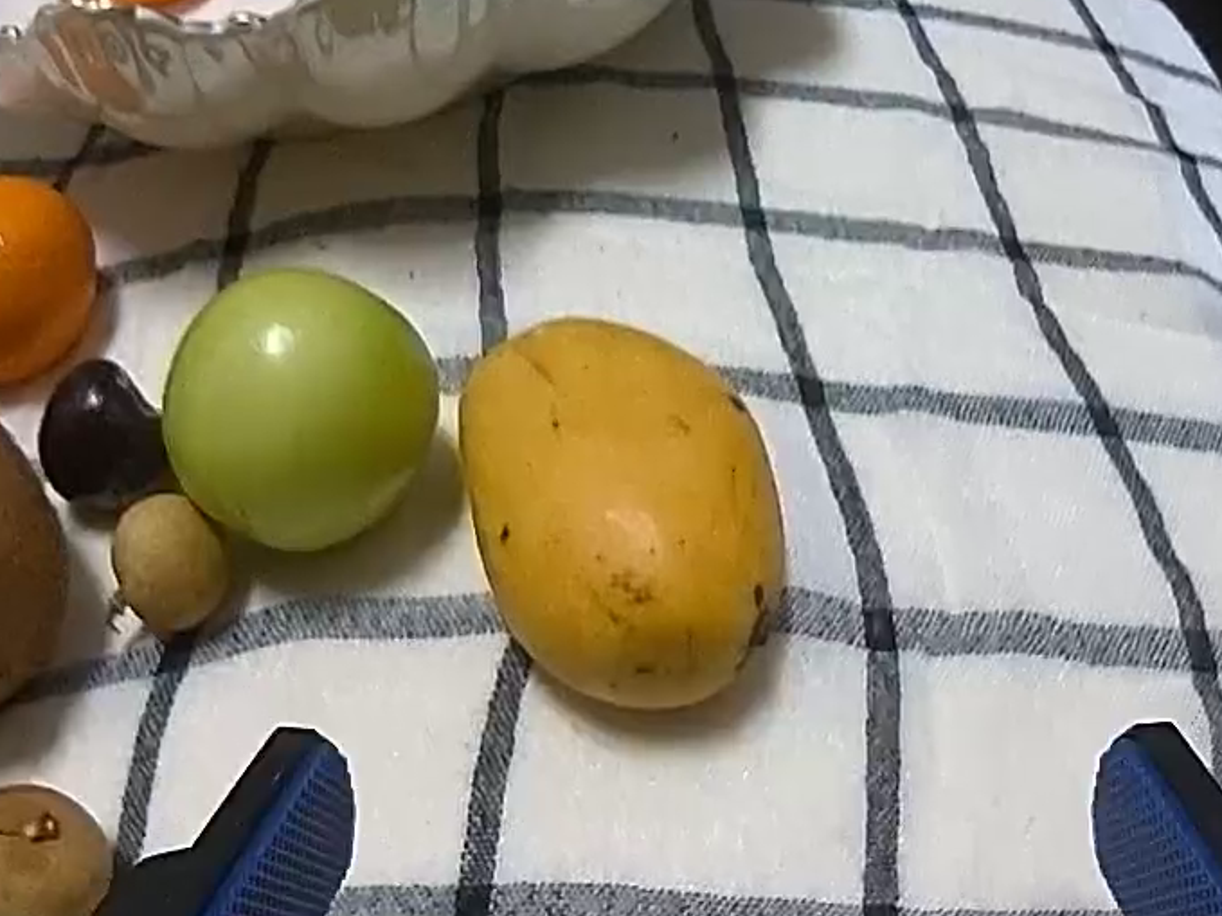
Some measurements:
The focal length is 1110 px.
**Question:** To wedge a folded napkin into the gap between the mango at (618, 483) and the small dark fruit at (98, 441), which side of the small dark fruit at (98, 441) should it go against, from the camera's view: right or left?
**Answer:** Right

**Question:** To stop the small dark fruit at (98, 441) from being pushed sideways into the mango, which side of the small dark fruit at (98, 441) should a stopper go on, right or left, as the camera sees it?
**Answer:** Right

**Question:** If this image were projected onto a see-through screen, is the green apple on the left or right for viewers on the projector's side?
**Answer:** Left

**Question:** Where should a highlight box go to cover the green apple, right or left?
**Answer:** Left

